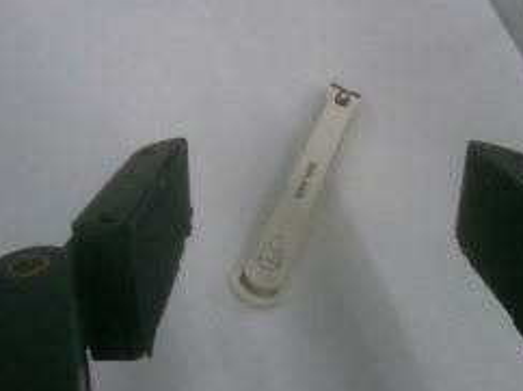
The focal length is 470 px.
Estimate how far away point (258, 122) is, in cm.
15.6
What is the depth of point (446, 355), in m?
0.14
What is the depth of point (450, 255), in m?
0.15
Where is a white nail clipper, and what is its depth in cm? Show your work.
Position in the image: (262, 277)
Edge pixels: (251, 300), (354, 93)
Apparent size = √((354 − 251)² + (300 − 93)²) = 231 px
Real size ≈ 7.0 cm
Depth = focal length × real size / apparent size = 470 × 7.0 / 231 = 14.2 cm
